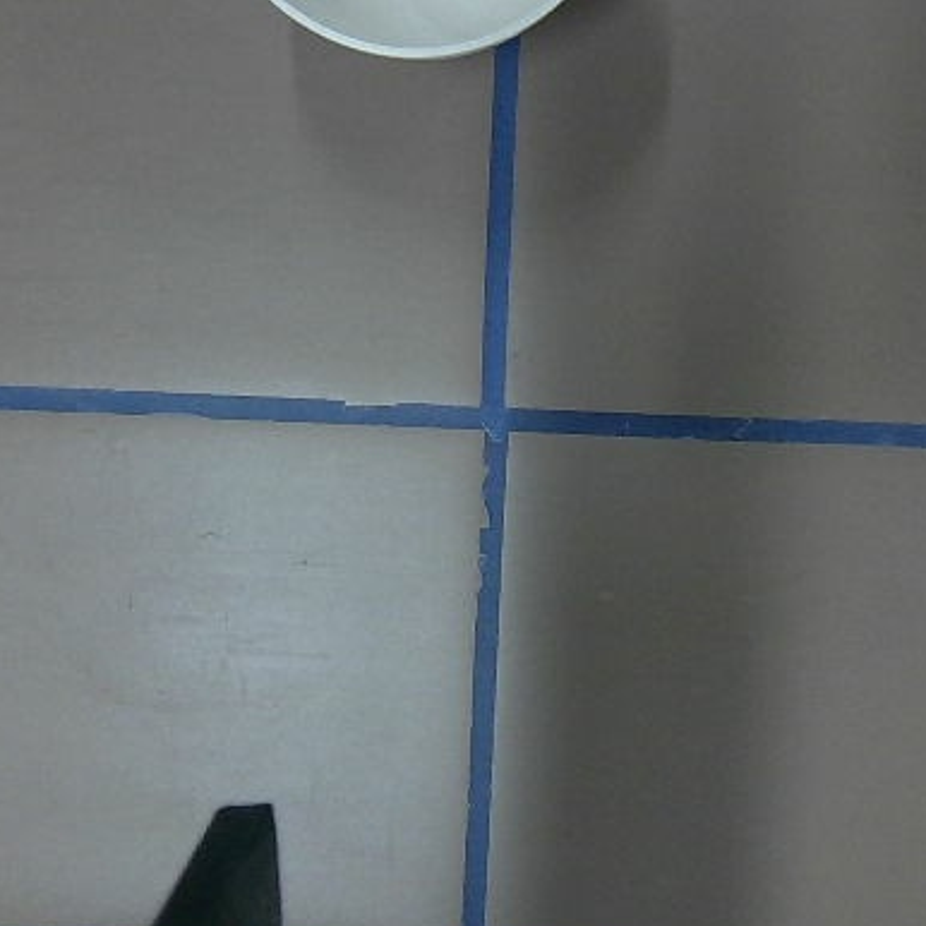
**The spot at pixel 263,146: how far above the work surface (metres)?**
Its height is 0.000 m.

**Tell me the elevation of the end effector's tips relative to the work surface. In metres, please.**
The drop is 0.312 m.

